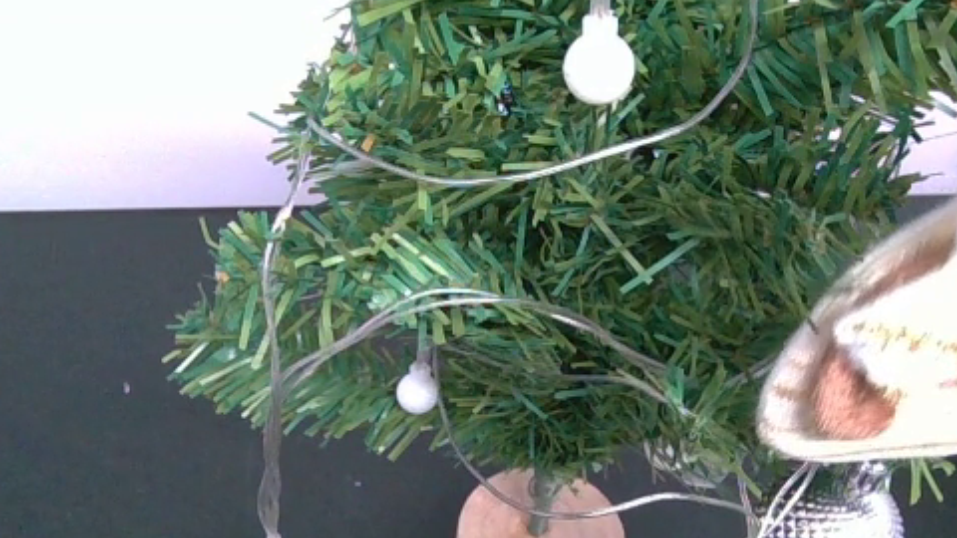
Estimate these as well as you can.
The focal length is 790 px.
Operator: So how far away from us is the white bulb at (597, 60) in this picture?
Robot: 16.3 cm from the camera.
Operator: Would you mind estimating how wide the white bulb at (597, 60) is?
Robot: About 1.5 cm.
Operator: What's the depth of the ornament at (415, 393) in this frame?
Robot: Looks like 27.2 cm.
